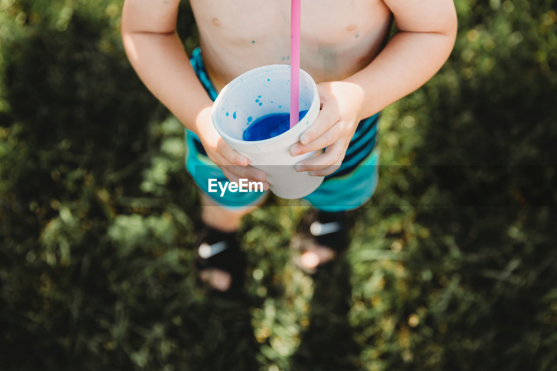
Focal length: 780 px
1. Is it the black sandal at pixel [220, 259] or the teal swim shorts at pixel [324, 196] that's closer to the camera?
The teal swim shorts
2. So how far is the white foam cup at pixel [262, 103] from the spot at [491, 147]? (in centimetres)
About 56.3 centimetres
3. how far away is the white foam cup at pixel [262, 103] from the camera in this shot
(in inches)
About 27.2 inches
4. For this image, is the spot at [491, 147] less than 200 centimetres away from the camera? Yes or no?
Yes
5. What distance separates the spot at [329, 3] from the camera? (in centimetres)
About 69.4 centimetres
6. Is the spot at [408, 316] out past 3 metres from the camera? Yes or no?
No
